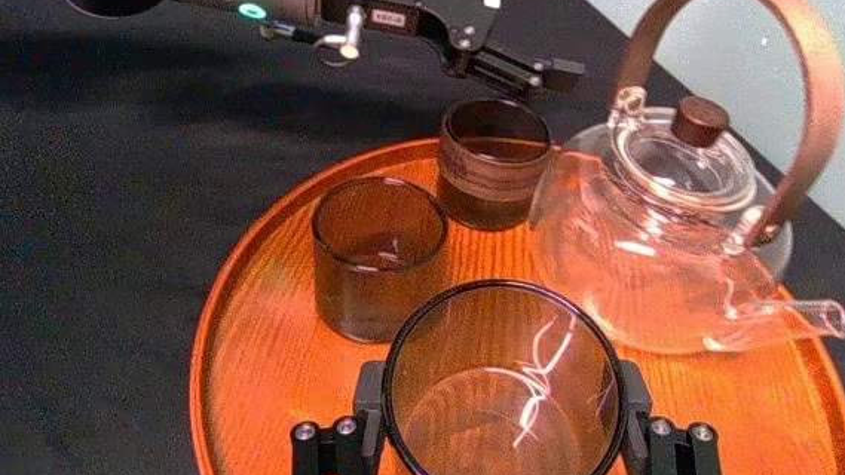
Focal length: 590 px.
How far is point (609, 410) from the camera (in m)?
0.172
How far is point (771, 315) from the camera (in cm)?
26.8
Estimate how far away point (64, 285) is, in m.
0.303
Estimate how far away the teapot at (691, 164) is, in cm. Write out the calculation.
True size ~ 13.9 cm
Endpoints: (549, 166), (827, 163)
Size in pixels = sqrt((827 - 549)**2 + (166 - 163)**2) = 278 px
Distance from the camera = focal length * true size / size in pixels = 590 * 13.9 / 278 = 29.5 cm
